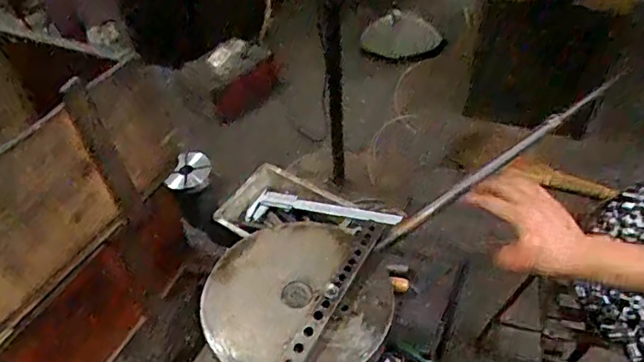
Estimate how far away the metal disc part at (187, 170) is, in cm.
72.1
